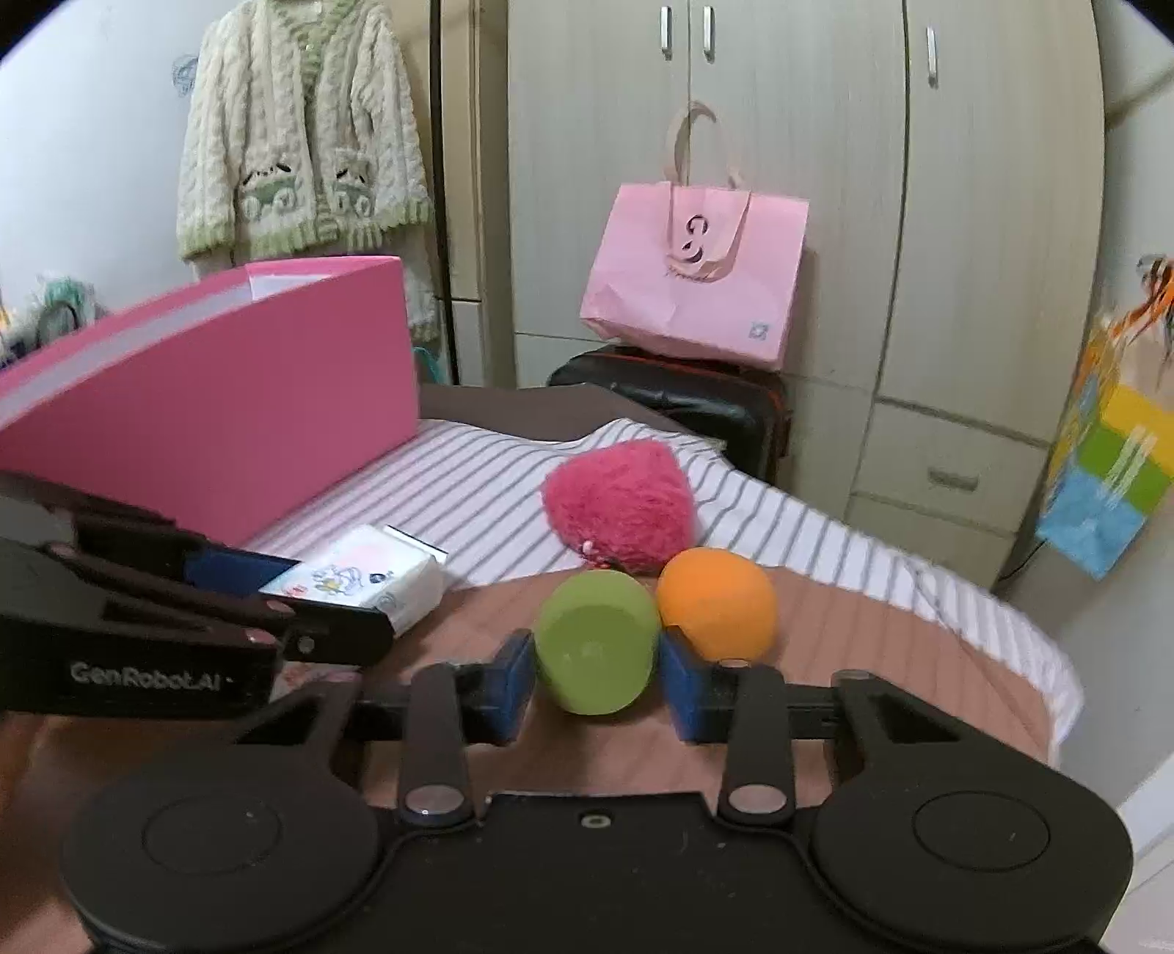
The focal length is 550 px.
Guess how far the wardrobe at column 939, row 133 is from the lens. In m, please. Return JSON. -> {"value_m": 0.533}
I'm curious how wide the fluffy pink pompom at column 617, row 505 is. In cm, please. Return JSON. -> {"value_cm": 5.6}
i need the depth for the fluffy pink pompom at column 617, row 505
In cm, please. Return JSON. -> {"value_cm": 20.9}
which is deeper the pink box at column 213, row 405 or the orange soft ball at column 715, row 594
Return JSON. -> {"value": "pink box"}
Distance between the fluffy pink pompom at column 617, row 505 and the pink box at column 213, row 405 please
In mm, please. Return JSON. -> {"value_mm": 180}
